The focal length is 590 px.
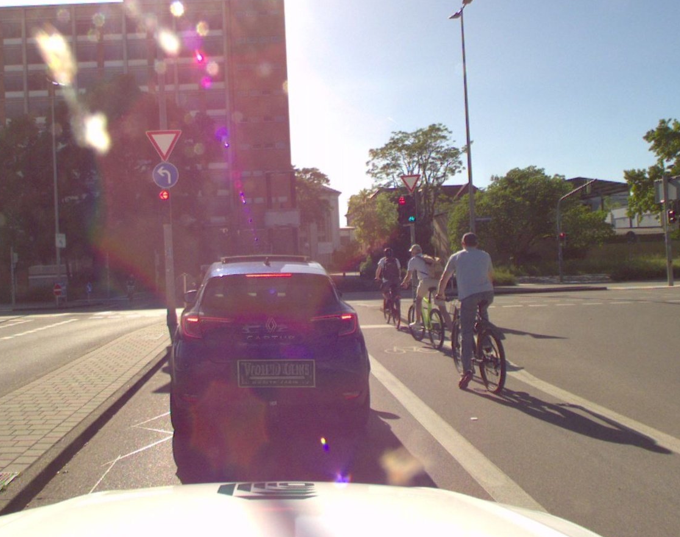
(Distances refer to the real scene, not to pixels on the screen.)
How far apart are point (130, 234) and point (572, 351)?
45363 mm

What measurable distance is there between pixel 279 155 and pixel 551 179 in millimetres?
42826

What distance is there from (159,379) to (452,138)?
65087 millimetres

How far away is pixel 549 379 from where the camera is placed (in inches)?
309

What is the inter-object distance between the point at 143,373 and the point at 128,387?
2.83 feet

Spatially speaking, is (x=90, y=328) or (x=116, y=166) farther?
(x=116, y=166)

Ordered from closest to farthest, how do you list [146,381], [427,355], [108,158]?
1. [146,381]
2. [427,355]
3. [108,158]

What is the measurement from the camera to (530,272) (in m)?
47.0

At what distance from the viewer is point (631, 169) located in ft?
172

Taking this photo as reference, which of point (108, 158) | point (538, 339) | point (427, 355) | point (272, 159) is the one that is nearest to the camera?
point (427, 355)

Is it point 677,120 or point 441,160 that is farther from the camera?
point 441,160

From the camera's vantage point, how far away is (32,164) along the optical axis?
46.8 metres

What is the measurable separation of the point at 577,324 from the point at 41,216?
45.2 meters

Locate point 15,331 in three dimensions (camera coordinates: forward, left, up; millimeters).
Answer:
(15053, 8907, -1699)

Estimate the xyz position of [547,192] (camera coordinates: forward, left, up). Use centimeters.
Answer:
(4341, -1392, 525)

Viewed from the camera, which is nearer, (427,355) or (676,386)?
(676,386)

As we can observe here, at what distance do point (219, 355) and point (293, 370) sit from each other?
634 millimetres

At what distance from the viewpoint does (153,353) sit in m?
9.05

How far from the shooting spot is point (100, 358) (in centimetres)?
846

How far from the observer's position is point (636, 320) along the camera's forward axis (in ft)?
46.0

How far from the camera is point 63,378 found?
6.99 meters

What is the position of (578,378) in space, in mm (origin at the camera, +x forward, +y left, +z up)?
(7872, -2862, -1345)

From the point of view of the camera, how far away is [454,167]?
71022mm
